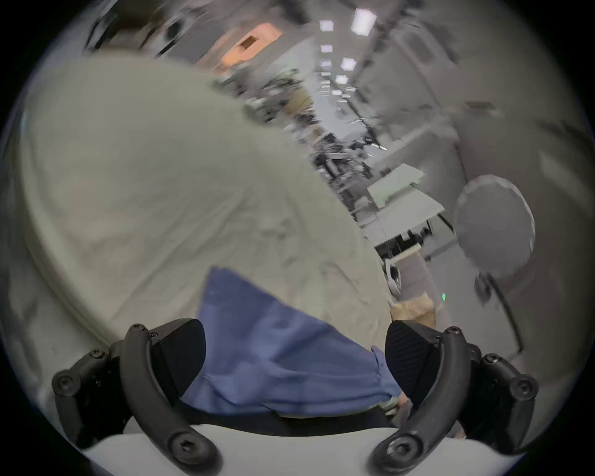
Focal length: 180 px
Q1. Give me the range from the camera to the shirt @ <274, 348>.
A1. 17.5 cm

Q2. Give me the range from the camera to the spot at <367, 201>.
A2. 430.1 cm

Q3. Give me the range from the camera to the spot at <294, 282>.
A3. 27.7 cm

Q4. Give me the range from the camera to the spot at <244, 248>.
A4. 22.6 cm

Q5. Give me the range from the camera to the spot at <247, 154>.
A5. 36.2 cm

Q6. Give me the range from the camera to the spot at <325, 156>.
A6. 375.7 cm

